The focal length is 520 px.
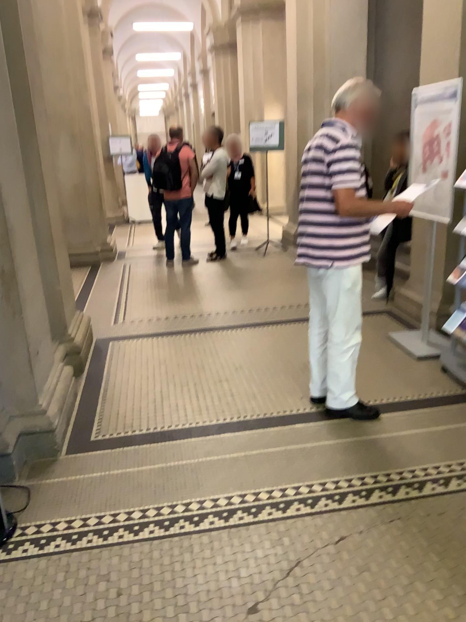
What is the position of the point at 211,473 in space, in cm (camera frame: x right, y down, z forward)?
(-11, 79, 248)

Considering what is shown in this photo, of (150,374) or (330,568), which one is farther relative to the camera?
(150,374)

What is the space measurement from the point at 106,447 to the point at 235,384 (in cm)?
98

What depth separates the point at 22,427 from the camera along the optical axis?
102 inches

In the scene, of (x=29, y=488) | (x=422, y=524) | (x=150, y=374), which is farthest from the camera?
(x=150, y=374)

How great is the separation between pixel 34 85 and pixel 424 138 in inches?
102

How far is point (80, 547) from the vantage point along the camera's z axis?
6.79 feet

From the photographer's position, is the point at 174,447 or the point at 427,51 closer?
the point at 174,447

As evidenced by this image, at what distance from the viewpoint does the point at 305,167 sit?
263 centimetres

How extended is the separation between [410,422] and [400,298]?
191 centimetres

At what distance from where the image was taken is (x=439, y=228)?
3.57 meters

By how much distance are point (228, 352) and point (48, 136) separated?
2.02m

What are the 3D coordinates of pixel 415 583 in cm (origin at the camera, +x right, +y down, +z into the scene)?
(64, 96, 182)

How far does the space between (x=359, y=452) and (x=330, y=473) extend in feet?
0.81

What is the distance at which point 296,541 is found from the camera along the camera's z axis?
6.67 ft

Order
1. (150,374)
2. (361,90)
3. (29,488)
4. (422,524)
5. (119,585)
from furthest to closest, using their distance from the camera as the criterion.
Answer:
(150,374) → (361,90) → (29,488) → (422,524) → (119,585)

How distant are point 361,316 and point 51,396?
2.72 m

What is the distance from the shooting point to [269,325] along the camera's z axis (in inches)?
175

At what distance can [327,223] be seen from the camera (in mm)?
2605

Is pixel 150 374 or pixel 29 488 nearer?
pixel 29 488

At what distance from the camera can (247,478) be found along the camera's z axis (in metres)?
2.43

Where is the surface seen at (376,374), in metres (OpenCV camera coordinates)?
(0.94, 0.43, 3.42)

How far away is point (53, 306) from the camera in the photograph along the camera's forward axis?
339 cm
